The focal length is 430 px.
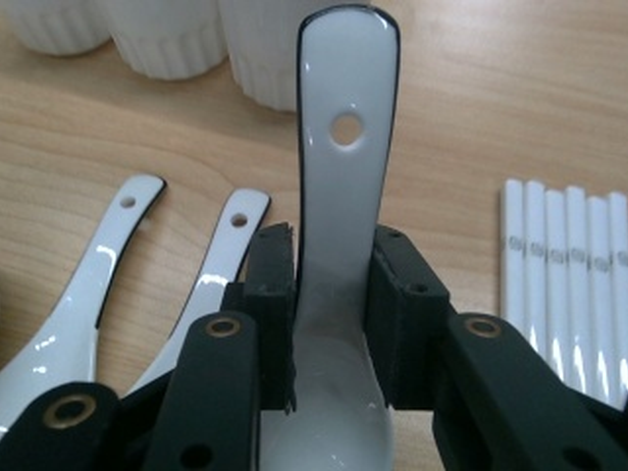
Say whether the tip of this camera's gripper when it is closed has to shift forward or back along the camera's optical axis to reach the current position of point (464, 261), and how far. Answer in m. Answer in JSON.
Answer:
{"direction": "forward", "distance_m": 0.058}

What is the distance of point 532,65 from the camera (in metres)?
0.221

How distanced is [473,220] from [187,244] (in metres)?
0.117

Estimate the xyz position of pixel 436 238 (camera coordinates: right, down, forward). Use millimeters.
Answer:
(49, 1, 175)

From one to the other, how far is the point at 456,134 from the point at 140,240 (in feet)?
0.483

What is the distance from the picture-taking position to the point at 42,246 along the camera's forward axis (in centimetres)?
16.7

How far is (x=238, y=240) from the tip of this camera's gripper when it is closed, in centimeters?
5.6

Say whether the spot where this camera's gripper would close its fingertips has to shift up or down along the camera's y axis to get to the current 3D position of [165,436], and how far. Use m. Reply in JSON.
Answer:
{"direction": "down", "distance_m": 0.017}

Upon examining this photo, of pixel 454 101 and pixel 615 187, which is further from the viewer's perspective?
pixel 454 101

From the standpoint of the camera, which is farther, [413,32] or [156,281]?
[413,32]

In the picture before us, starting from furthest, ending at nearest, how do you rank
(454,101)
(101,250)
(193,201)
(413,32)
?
1. (413,32)
2. (454,101)
3. (193,201)
4. (101,250)

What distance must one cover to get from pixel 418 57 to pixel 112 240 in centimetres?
17.3

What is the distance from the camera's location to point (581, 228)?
0.172 metres

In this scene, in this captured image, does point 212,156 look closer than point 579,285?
No

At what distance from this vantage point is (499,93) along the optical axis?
8.33 inches

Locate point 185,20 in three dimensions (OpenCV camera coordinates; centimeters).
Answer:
(-5.5, -9.2, 17.9)

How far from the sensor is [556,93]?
0.698 ft

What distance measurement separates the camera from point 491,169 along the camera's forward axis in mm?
191

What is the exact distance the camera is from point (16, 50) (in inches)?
8.61

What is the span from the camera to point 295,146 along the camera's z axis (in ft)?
0.635

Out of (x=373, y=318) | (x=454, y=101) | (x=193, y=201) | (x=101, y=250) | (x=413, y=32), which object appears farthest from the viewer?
(x=413, y=32)

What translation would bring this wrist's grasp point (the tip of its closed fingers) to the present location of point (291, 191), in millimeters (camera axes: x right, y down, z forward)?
(-12, -25, 70)

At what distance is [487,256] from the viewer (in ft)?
0.565

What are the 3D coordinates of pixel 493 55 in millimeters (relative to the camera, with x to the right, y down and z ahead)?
(92, -92, 224)

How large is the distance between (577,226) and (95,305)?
184 mm

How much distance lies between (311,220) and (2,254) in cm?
14.8
